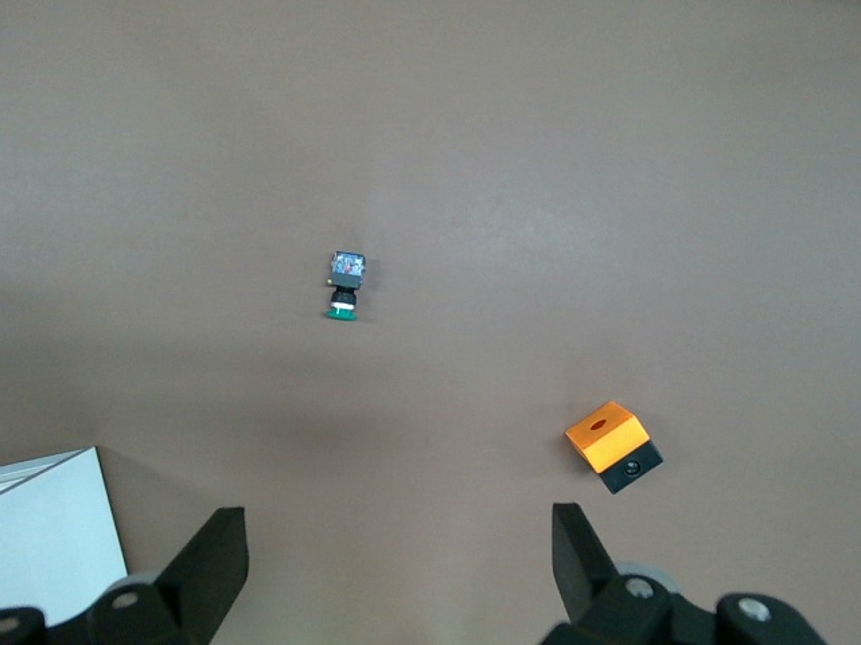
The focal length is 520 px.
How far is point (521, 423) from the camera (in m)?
0.657
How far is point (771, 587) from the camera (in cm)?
68.7
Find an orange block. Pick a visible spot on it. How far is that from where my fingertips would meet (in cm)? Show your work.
Where the fingertips would meet: pixel (399, 513), depth ~ 16.4 cm
Orange block: pixel (611, 433), depth ~ 58.3 cm
Forward = object depth - fingertip depth = 58.3 - 16.4 = 41.9 cm
Right of the fingertips ~ 21.0 cm
Down from the fingertips ~ 6.3 cm
Distance = sqrt(forward**2 + right**2 + down**2) = sqrt(41.9**2 + 21.0**2 + 6.3**2) = 47.3 cm
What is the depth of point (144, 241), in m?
0.624
